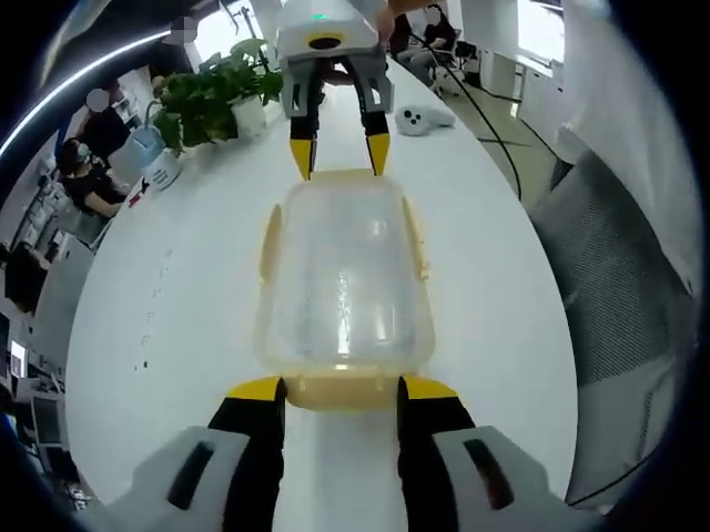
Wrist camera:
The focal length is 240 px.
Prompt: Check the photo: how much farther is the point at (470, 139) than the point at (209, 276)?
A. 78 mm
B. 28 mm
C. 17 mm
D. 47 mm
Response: A. 78 mm

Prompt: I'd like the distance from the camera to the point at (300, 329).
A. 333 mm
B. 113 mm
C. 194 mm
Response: C. 194 mm

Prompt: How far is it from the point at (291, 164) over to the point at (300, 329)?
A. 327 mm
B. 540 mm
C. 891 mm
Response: A. 327 mm

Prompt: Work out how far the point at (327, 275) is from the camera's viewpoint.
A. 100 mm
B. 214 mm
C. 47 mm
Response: B. 214 mm

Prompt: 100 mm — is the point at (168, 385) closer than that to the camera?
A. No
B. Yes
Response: A. No

